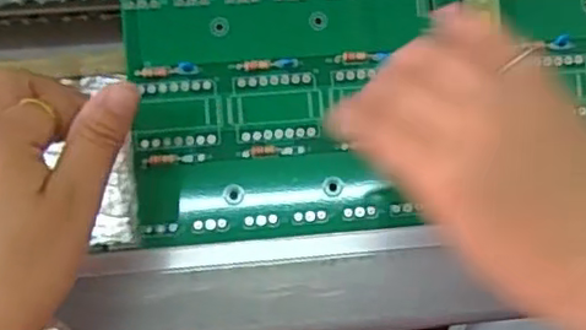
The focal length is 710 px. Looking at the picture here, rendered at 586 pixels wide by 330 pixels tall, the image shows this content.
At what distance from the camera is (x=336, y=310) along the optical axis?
0.329 m

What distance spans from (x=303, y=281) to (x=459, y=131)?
12.3 cm

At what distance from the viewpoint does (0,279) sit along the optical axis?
0.936 feet

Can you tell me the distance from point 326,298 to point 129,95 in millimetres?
120

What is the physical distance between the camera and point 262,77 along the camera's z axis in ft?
1.161

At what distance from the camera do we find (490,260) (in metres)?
0.240

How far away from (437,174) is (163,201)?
6.12 inches

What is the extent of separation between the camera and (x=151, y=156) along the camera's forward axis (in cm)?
35.6

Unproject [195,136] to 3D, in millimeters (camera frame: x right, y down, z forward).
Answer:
(-43, -13, 356)

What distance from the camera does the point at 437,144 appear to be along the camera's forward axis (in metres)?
0.245

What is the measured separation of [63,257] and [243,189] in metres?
0.087

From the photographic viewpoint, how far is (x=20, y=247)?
28.7 centimetres

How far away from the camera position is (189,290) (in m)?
0.344

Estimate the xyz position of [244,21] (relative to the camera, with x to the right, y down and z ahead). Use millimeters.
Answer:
(-20, -68, 359)

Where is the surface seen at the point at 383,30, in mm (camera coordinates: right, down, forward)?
(45, -65, 348)

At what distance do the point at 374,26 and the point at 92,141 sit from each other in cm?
13.7

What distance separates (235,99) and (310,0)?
6.0 centimetres

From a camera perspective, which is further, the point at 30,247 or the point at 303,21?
the point at 303,21

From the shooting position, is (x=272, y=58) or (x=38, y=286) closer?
(x=38, y=286)

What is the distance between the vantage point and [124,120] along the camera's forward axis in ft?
1.016

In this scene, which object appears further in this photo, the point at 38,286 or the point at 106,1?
the point at 106,1
